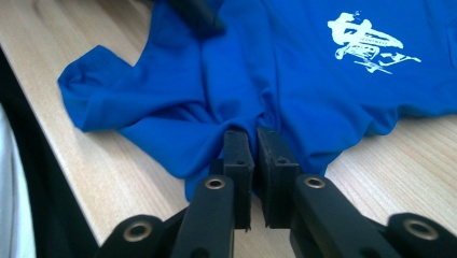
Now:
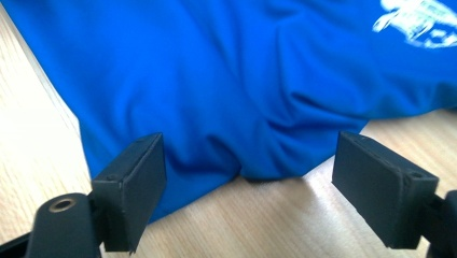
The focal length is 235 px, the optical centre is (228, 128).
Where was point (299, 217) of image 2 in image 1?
hidden
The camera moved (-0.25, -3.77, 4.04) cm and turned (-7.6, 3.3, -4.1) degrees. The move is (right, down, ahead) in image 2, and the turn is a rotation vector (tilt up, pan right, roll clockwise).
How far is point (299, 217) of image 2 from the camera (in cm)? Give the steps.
Same point in image 1: hidden, so can't triangulate
Depth: about 10.9 cm
